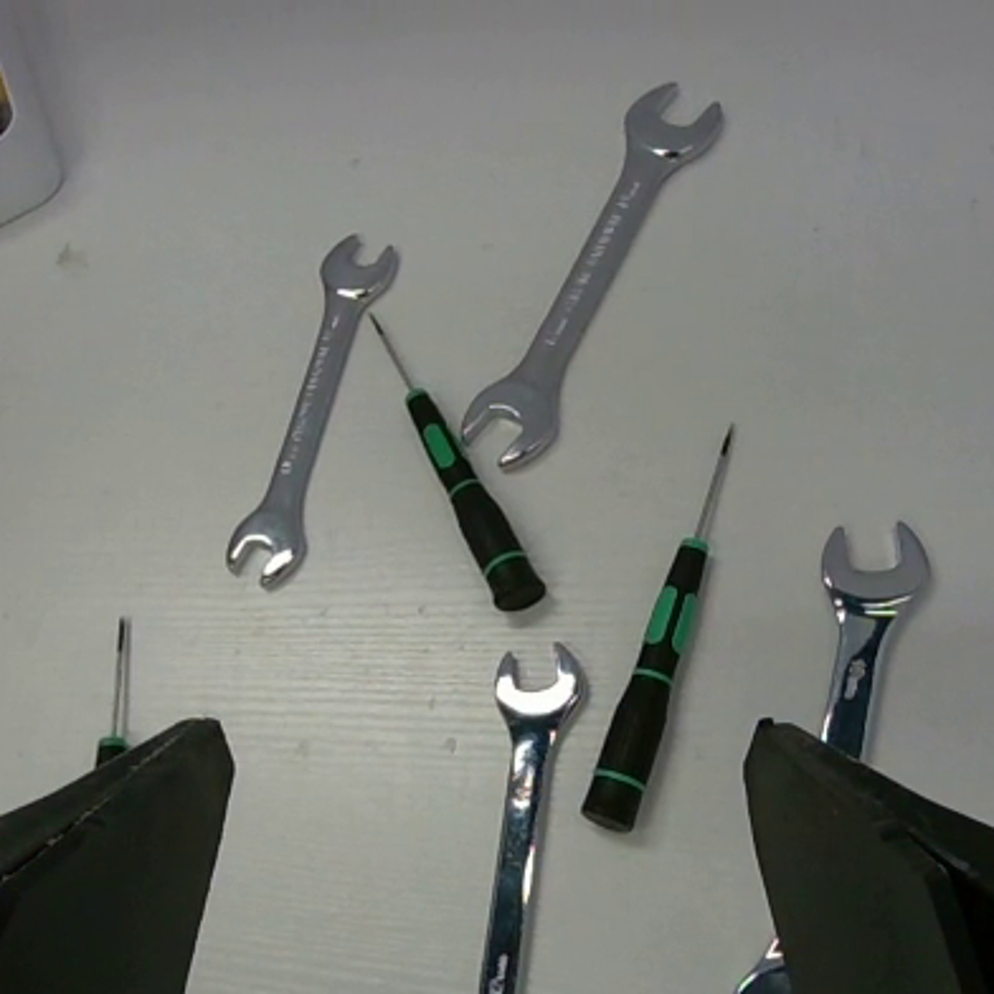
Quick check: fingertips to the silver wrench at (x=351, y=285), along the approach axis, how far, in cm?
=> Roughly 28.4 cm
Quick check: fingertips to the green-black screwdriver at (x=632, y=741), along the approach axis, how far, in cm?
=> Roughly 8.5 cm
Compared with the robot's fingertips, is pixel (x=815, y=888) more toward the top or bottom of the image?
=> Bottom
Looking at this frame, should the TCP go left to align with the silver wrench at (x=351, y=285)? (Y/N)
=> Y
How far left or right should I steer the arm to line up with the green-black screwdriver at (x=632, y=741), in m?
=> 0.045 m to the right
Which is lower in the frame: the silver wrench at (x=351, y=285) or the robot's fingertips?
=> The robot's fingertips
